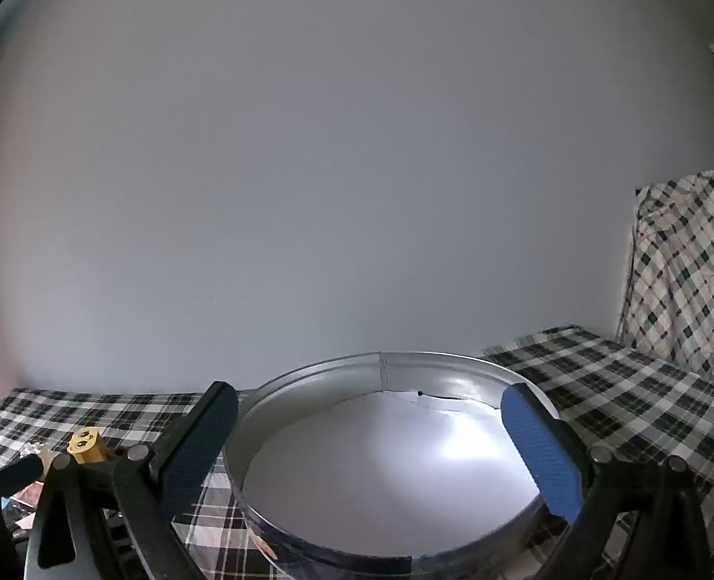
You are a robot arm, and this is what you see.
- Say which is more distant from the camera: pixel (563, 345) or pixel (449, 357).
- pixel (563, 345)
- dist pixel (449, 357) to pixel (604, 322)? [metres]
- about 0.498 m
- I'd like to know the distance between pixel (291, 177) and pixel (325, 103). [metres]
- about 0.112 m
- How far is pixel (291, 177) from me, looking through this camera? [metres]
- about 0.389 m
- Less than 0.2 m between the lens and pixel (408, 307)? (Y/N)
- N
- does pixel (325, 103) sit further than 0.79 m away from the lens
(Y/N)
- N
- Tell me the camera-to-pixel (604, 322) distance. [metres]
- about 0.549 m
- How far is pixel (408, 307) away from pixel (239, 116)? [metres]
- about 0.356 m
